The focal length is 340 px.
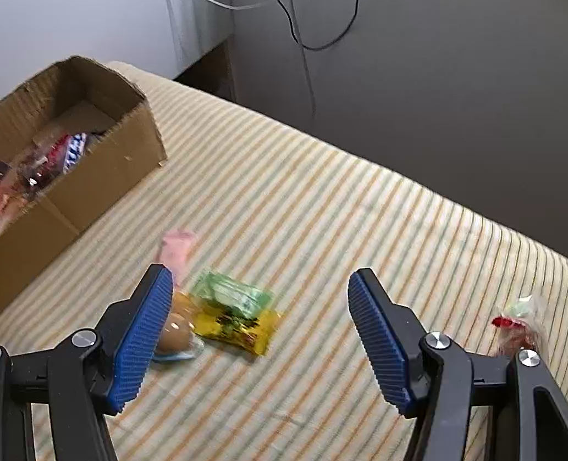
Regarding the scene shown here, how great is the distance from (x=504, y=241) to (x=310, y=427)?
0.193 m

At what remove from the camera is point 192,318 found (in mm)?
200

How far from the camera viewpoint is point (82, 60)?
0.853 feet

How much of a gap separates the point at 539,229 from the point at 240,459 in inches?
28.16

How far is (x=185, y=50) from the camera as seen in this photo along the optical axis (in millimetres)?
534

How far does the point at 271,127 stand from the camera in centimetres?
28.8

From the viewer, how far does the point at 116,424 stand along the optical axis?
16.5cm

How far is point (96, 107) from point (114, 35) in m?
0.177

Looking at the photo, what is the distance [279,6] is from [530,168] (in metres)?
0.552

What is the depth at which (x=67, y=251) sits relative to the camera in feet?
0.740

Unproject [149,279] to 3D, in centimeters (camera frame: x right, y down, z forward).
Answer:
(-4.3, 1.7, 10.4)

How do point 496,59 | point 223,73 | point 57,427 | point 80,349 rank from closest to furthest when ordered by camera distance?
point 57,427
point 80,349
point 496,59
point 223,73

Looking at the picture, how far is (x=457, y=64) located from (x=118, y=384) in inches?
22.35

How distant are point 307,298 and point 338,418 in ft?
0.260

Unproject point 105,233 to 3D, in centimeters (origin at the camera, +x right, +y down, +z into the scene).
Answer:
(-13.6, 0.5, 23.5)

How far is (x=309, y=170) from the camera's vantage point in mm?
262

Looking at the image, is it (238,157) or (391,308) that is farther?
(238,157)

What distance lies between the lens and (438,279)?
8.46 inches

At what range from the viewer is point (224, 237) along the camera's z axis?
0.234 m

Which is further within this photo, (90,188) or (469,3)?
(469,3)

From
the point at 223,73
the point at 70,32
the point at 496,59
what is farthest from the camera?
the point at 223,73

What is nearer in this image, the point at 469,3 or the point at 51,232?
the point at 51,232

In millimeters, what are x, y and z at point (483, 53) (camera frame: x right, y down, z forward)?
(312, -255, 398)
